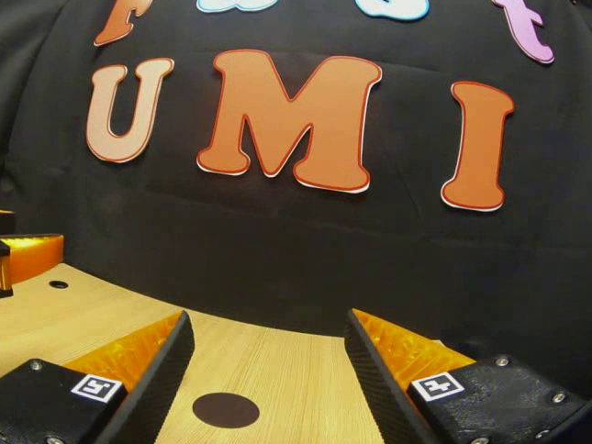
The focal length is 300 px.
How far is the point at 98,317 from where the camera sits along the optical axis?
0.47 metres

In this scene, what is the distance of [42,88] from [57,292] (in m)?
0.67

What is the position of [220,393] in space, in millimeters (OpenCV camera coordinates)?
(-102, 299, 359)

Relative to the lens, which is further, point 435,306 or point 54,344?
point 435,306

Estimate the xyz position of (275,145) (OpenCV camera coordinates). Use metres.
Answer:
(-0.038, -0.169, 0.549)

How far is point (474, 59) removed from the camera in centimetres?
46.5

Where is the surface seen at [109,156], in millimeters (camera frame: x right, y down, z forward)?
(-462, -175, 600)

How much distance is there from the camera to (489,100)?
1.538ft

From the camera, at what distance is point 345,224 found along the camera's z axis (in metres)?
0.56

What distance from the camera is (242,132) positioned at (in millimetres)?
556

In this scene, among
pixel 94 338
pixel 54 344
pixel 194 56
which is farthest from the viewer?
pixel 194 56

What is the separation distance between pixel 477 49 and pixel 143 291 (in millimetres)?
1043

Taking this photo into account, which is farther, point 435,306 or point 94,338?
point 435,306

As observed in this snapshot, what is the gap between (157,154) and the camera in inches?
23.01

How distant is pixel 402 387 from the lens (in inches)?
3.29

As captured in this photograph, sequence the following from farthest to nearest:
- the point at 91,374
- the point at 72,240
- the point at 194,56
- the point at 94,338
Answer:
the point at 72,240 > the point at 194,56 > the point at 94,338 > the point at 91,374

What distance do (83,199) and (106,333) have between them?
422 mm

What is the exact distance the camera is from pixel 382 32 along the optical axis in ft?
1.60

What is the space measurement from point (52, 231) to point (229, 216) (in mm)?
545

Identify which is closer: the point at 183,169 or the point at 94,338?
the point at 94,338

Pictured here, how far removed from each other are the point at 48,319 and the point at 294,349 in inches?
19.45

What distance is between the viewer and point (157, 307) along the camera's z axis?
593mm

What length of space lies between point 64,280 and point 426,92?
0.99 metres
